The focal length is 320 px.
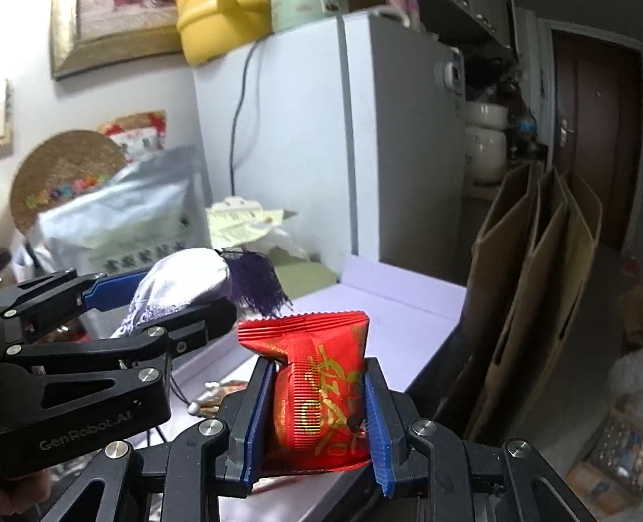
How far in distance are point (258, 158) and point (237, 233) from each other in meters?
0.195

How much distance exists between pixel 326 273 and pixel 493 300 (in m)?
0.324

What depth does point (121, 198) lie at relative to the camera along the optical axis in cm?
28.5

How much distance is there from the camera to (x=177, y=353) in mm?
117

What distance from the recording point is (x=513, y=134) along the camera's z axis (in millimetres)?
1690

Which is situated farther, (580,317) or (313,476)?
(580,317)

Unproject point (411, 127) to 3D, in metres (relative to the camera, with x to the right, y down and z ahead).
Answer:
(0.153, -0.231, 0.503)

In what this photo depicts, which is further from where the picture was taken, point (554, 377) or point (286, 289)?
point (554, 377)

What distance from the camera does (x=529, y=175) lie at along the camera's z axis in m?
0.779

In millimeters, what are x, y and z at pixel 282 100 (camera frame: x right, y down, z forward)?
(-67, -285, 515)

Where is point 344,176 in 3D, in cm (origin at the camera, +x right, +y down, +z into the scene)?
(3.8, -13.6, 50.3)

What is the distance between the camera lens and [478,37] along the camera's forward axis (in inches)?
51.34

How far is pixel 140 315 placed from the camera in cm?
13.8

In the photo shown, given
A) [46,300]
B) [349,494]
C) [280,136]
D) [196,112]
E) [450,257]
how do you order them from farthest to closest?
[450,257]
[196,112]
[280,136]
[349,494]
[46,300]

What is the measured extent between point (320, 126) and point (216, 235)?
0.807ft

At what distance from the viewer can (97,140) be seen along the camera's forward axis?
18.10 inches

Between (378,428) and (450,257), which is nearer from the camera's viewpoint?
(378,428)

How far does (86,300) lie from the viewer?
5.42 inches

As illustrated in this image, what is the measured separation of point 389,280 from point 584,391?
4.202ft

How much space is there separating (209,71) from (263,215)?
38.2 centimetres

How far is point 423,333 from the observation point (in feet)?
1.339

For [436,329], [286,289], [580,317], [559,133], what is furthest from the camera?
[559,133]

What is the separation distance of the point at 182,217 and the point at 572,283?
63.3 cm
